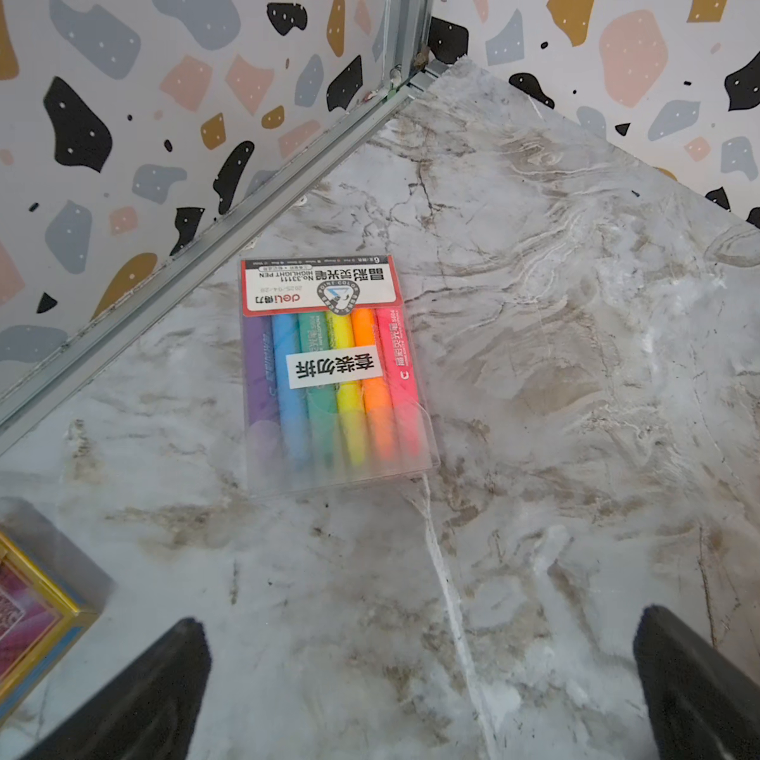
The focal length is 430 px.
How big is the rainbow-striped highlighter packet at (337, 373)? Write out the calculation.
Physical span ≈ 12.9 cm
Edges: (332, 257), (343, 483)
Apparent span = √((343 - 332)² + (483 - 257)²) = 226 px
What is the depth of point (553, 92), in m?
0.394
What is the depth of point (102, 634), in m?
0.179
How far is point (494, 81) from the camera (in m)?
0.396
